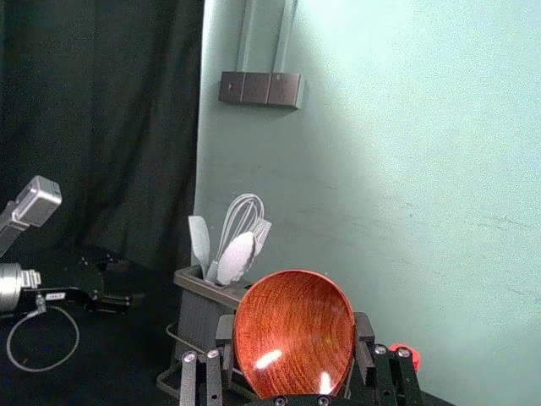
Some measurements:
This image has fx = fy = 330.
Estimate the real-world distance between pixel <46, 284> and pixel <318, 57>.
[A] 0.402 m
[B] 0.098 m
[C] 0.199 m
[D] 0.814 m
D

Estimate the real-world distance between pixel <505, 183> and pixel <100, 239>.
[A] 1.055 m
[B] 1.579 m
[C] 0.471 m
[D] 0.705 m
A

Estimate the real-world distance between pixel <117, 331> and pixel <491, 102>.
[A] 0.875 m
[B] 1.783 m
A

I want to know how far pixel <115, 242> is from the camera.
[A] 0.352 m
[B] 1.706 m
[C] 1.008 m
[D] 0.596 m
C

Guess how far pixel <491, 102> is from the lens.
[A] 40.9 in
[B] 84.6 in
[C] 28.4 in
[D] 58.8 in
C

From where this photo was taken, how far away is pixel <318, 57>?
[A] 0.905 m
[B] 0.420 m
A

